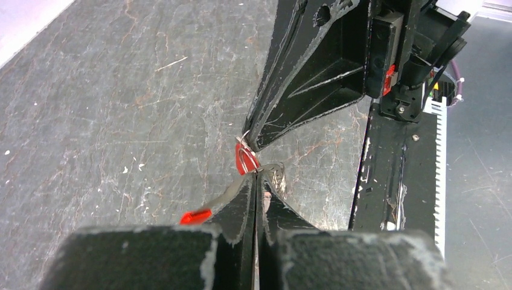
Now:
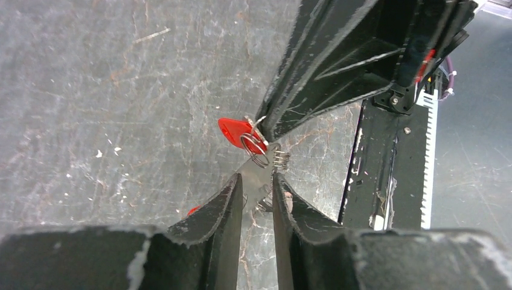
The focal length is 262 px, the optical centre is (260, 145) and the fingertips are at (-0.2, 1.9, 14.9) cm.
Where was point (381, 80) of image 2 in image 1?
[354, 93]
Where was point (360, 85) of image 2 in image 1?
[335, 99]
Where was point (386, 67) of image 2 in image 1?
[357, 82]
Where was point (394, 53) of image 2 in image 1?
[357, 70]
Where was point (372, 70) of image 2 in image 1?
[346, 85]
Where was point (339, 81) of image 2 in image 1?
[313, 97]
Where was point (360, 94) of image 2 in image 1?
[334, 107]
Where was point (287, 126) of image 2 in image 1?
[269, 138]
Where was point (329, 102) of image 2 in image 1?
[307, 115]
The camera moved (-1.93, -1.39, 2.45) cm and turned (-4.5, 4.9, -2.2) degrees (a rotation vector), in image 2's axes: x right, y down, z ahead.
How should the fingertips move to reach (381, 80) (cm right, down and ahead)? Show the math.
Same point in image 1: (354, 93)
Lens distortion: small
Without the rotation = (354, 93) rotated by (4.5, -4.9, 2.2) degrees = (333, 76)
Parallax in x = 333 - 381 = -48 px
Pixels from centre = 333 - 260 = 73 px
Depth = (focal length * move right - pixels from centre * move ahead) / parallax = (262 * (-1.93) - 73 * 2.45) / (-48) = (-505.66 - 178.85) / (-48) = -684.51 / (-48) = 14.3 cm
Right of the camera = (x - centre x) * depth / focal length = (381 - 260) * 14.3 / 262 = 6.6 cm
Down from the camera = (y - centre y) * depth / focal length = (80 - 145) * 14.3 / 262 = -3.5 cm
From the fingertips = (right, down, depth) - fingertips = (6.6, -3.5, 14.3) - (-0.2, 1.9, 14.9) = (6.8, -5.4, -0.6) cm
Is that point where the fingertips would close? no
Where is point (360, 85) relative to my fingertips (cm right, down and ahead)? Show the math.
Same point in image 1: (335, 99)
Lens distortion: small
Without the rotation = (335, 99) rotated by (4.5, -4.9, 2.2) degrees = (314, 81)
Parallax in x = 314 - 360 = -46 px
Pixels from centre = 314 - 260 = 54 px
Depth = (focal length * move right - pixels from centre * move ahead) / parallax = (262 * (-1.93) - 54 * 2.45) / (-46) = (-505.66 - 132.3) / (-46) = -637.96 / (-46) = 13.9 cm
Right of the camera = (x - centre x) * depth / focal length = (360 - 260) * 13.9 / 262 = 5.3 cm
Down from the camera = (y - centre y) * depth / focal length = (85 - 145) * 13.9 / 262 = -3.2 cm
From the fingertips = (right, down, depth) - fingertips = (5.3, -3.2, 13.9) - (-0.2, 1.9, 14.9) = (5.5, -5.1, -1.0) cm
Is that point where the fingertips would close? no
